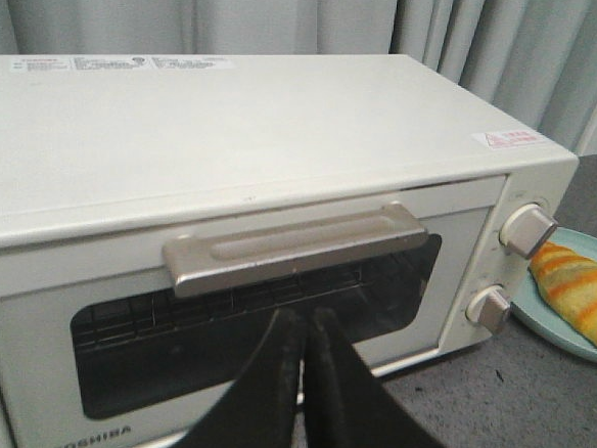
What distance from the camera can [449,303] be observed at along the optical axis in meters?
0.376

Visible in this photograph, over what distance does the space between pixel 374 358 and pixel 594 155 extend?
0.681 metres

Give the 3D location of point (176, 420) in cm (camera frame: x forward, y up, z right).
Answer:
(32.1, -12.1, -7.5)

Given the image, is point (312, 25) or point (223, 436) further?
point (312, 25)

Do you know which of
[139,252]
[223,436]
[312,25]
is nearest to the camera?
[223,436]

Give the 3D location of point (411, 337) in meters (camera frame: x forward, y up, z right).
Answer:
(0.379, -0.084, 0.084)

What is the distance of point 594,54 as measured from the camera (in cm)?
70.4

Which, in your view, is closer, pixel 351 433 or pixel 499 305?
pixel 351 433

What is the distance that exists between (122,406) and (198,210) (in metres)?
0.136

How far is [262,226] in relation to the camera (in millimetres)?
247

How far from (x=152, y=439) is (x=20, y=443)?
0.073 m

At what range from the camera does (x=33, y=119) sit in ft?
0.880

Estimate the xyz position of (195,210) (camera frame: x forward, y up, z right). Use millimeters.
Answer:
(228, 6, -46)

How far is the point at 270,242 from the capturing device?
0.236 meters

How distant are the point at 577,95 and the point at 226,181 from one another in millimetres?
690

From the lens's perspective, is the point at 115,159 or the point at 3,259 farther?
the point at 115,159

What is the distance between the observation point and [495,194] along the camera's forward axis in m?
0.317

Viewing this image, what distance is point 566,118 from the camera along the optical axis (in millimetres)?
762

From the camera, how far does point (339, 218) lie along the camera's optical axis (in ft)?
0.862

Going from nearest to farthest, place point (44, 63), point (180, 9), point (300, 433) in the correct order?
point (300, 433), point (44, 63), point (180, 9)

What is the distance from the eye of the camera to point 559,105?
2.444ft

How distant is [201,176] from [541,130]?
68.6 cm

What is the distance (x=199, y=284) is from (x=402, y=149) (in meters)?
0.150
